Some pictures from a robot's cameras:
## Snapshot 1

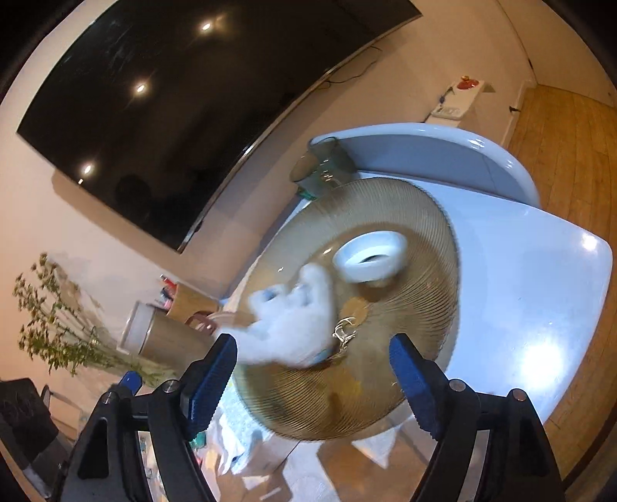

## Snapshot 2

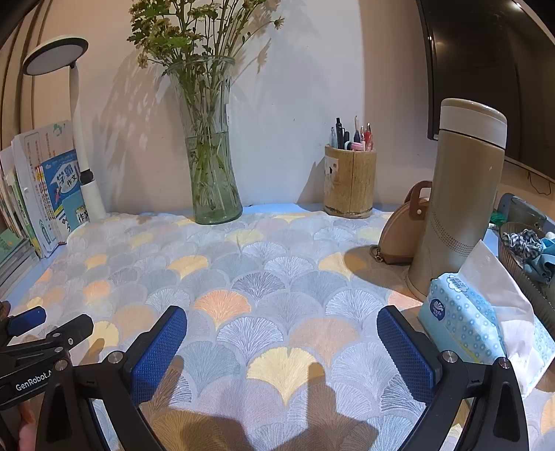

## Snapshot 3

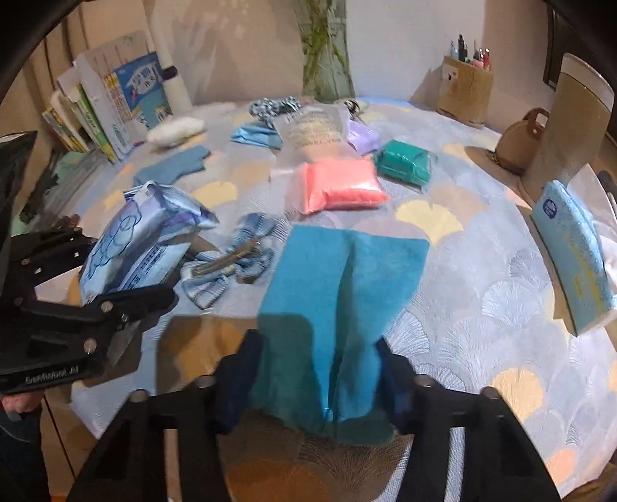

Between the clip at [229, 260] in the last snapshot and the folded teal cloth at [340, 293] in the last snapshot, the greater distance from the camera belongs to the clip.
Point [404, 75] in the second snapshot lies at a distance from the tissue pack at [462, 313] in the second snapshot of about 45 cm.
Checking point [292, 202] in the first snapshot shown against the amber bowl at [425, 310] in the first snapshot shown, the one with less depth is the amber bowl at [425, 310] in the first snapshot shown.
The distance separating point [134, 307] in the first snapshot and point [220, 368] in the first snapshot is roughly 24 cm.
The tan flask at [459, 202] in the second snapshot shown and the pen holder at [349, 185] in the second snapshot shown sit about 22 cm from each other.
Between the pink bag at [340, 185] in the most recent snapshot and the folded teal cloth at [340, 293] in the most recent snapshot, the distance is 9 cm.
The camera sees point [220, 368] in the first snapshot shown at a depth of 9 cm.
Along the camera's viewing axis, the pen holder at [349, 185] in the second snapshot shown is 36 cm out.
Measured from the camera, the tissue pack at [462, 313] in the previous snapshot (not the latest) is 12 cm away.
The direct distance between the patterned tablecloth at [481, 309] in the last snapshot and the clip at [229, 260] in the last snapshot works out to 17 cm.
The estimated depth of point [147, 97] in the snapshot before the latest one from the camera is 38 cm.
